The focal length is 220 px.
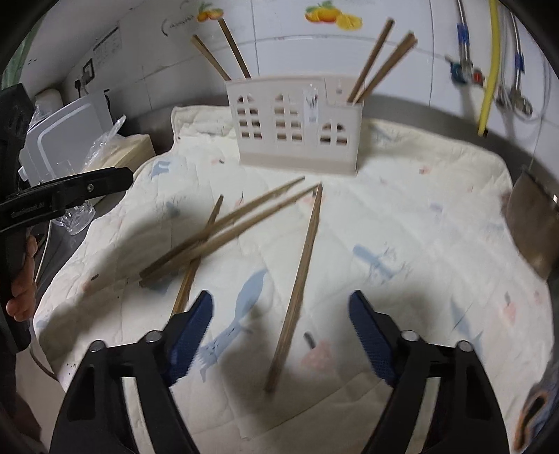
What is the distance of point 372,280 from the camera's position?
169mm

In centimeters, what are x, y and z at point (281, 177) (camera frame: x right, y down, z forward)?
(0.4, -8.6, 30.0)

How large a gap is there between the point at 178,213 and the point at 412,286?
0.916ft

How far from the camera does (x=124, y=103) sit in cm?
43.0

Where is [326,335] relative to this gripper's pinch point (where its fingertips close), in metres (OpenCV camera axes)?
(0.033, 0.034, 0.012)

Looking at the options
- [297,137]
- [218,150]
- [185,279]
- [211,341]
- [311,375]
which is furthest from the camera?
[218,150]

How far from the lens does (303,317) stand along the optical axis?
0.502 feet

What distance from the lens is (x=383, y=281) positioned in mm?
167

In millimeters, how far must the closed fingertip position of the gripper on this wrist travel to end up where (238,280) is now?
63

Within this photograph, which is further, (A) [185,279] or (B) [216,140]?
(B) [216,140]

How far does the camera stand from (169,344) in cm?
6.7

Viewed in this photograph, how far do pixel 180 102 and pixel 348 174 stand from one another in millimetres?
432

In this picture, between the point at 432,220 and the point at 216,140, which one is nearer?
the point at 432,220

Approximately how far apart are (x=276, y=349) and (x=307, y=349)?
0.022m

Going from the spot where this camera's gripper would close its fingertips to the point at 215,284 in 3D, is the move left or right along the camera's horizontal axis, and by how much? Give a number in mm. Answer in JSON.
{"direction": "left", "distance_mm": 57}

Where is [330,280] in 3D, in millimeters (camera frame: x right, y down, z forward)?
(43, 36, 174)

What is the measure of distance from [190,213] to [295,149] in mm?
168

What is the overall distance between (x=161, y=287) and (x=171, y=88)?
485mm

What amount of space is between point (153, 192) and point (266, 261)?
0.245 m

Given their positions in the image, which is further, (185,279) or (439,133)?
(439,133)

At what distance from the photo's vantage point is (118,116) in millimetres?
467

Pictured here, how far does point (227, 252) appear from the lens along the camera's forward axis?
20.7 cm

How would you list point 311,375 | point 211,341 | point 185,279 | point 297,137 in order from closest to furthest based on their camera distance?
point 311,375 < point 211,341 < point 185,279 < point 297,137

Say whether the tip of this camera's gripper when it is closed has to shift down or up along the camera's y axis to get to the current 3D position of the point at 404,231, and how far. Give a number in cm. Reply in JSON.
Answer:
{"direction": "up", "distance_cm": 4.3}

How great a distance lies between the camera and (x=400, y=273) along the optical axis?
169mm

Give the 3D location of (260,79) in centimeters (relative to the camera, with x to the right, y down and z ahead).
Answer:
(-2.4, -20.5, 22.3)

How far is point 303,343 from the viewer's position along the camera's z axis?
138 mm
